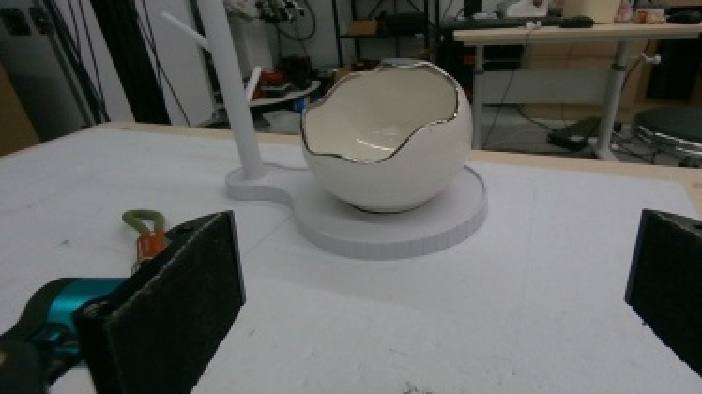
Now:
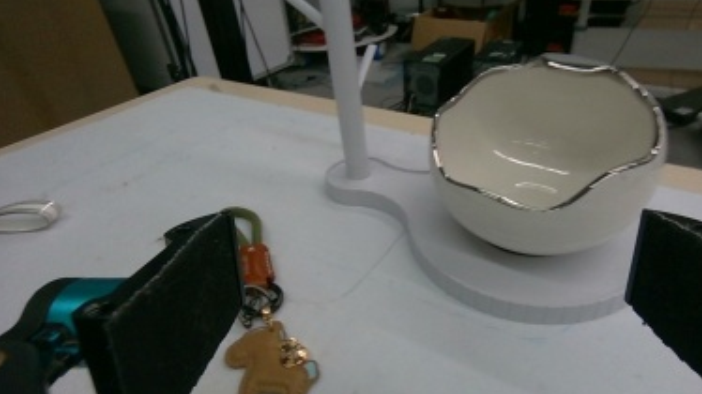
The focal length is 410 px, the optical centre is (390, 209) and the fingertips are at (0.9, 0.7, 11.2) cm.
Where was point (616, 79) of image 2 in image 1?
[433, 72]
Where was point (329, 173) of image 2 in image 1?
[229, 177]
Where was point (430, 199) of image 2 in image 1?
[314, 186]
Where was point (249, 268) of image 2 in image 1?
[148, 248]
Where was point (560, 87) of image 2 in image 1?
[396, 81]
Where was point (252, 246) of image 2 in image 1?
[153, 232]
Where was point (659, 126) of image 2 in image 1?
[459, 99]
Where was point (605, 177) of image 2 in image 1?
[419, 130]
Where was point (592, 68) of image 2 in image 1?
[415, 64]
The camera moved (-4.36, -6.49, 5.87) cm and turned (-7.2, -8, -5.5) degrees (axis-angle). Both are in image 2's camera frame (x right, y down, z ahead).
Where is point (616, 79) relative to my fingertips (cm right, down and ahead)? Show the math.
Same point in image 1: (433, 72)
Lens distortion: small
With the camera's turn undone = (433, 72) rotated by (7.2, 8, 5.5) degrees = (513, 15)
Disparity in x = 513 - 616 = -103 px
Pixels from centre = 513 - 390 = 123 px
Depth = (focal length * move right - pixels from centre * move ahead) / disparity = (410 * (-4.36) - 123 * 5.87) / (-103) = (-1787.6 - 722.01) / (-103) = -2509.61 / (-103) = 24.4 cm
Right of the camera ~ 13.6 cm
Down from the camera ~ -7.8 cm
From the fingertips = (right, down, depth) - fingertips = (13.6, -7.8, 24.4) - (0.9, 0.7, 11.2) = (12.7, -8.5, 13.2) cm
Between the fingers? no
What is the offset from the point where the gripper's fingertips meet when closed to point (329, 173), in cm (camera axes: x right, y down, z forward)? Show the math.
Same point in image 1: (229, 177)
Lens distortion: small
With the camera's turn undone = (229, 177) rotated by (7.2, 8, 5.5) degrees = (296, 115)
Disparity in y = 115 - 173 = -58 px
Pixels from centre = 115 - 209 = -94 px
Depth = (focal length * move down - pixels from centre * move ahead) / disparity = (410 * (-6.49) - (-94) * 5.87) / (-58) = (-2660.9 - (-551.78)) / (-58) = -2109.12 / (-58) = 36.4 cm
Right of the camera = (x - centre x) * depth / focal length = (329 - 390) * 36.4 / 410 = -5.4 cm
Down from the camera = (y - centre y) * depth / focal length = (173 - 209) * 36.4 / 410 = -3.2 cm
From the fingertips = (right, down, depth) - fingertips = (-5.4, -3.2, 36.4) - (0.9, 0.7, 11.2) = (-6.3, -3.9, 25.2) cm
Between the fingers? no
